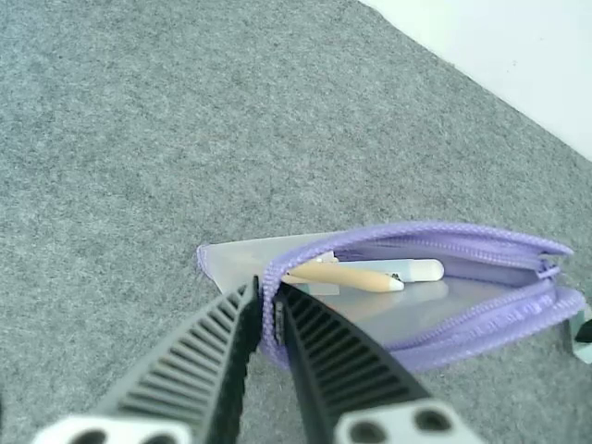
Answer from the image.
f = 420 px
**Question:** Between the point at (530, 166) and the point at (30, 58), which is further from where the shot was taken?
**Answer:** the point at (530, 166)

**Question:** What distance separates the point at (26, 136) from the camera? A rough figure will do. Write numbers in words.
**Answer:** three hundred two millimetres

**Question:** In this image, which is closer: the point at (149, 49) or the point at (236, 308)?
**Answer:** the point at (236, 308)

